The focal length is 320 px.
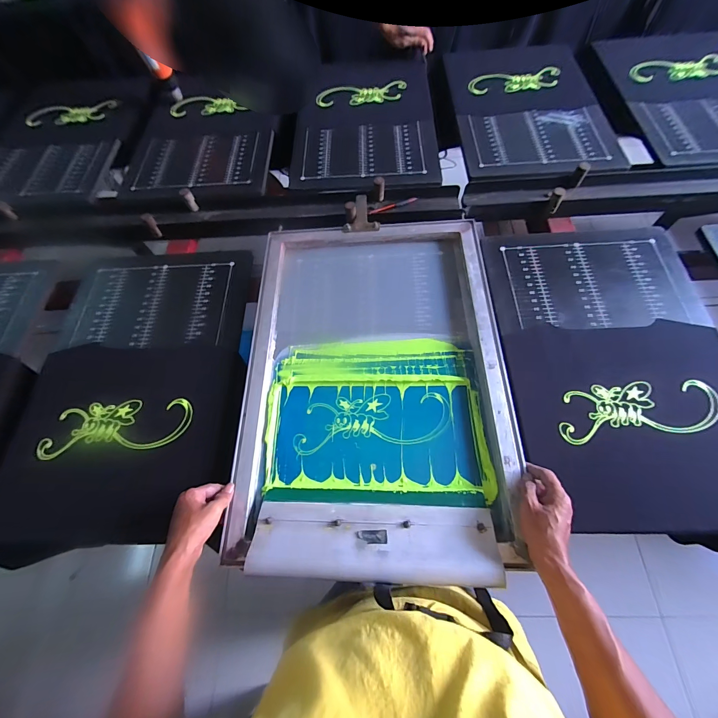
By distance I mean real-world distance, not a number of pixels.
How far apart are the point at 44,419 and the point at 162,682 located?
522mm

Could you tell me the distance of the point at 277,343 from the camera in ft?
2.143

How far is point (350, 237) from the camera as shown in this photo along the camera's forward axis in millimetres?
723

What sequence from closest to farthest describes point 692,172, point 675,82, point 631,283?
point 631,283 → point 692,172 → point 675,82

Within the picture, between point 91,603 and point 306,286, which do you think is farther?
point 91,603

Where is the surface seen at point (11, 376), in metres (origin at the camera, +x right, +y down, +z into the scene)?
(-0.714, 0.037, 0.663)

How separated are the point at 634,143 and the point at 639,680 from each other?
3.604 ft

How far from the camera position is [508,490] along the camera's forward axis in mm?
489

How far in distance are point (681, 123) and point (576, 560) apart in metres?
1.409

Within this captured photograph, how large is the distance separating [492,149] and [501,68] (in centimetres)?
34.7

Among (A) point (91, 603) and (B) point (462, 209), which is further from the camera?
(A) point (91, 603)

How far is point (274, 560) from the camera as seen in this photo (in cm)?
44.8

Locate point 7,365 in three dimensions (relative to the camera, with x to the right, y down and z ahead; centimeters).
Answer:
(-73.1, 1.3, 67.1)

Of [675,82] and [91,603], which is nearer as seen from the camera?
[675,82]

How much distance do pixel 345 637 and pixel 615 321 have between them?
0.707 metres

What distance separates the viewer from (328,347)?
0.635 m

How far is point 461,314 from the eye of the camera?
2.117 feet

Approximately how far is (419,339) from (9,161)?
127.1 cm

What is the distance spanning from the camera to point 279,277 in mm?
704

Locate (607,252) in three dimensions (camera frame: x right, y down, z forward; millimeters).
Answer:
(529, -227, 687)

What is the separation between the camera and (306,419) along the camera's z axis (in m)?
0.585

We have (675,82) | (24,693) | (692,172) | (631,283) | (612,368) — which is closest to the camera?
(612,368)

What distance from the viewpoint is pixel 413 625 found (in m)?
0.324
